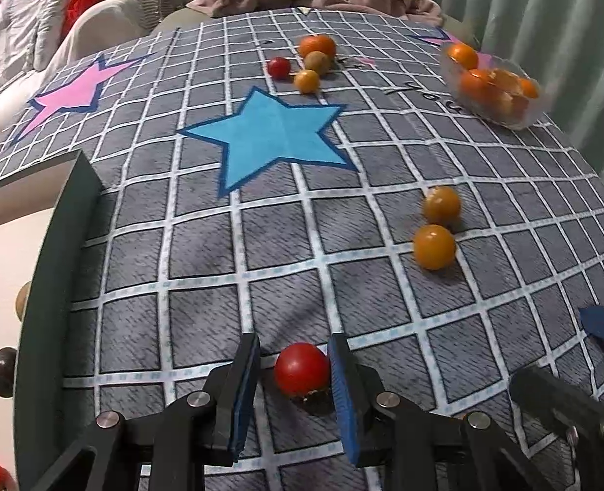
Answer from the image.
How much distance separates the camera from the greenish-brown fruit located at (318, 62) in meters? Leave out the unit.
0.251
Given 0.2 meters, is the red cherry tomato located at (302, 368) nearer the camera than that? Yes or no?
Yes.
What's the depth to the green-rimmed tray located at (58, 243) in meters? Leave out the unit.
0.130
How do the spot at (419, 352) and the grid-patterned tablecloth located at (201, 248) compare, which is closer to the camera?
spot at (419, 352)
